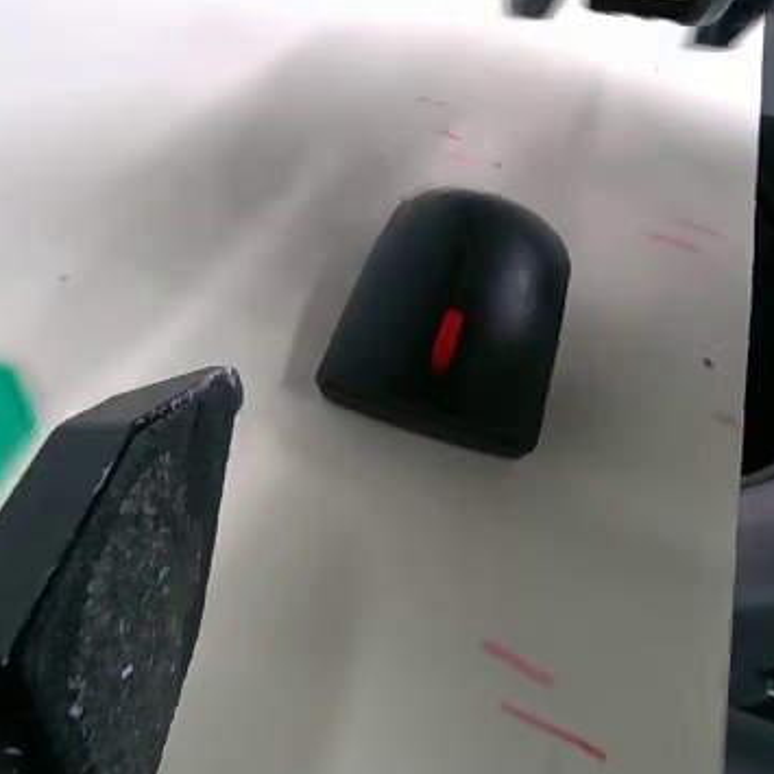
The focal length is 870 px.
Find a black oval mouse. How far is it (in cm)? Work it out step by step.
Pixel: (441, 349)
Edges: (357, 281), (556, 347)
Apparent size = sqrt((556 - 357)^2 + (347 - 281)^2) = 210 px
Real size: about 5.7 cm
Depth = focal length * real size / apparent size = 870 * 5.7 / 210 = 23.6 cm
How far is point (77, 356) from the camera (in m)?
0.21
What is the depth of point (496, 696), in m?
0.17
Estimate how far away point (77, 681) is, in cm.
6.0
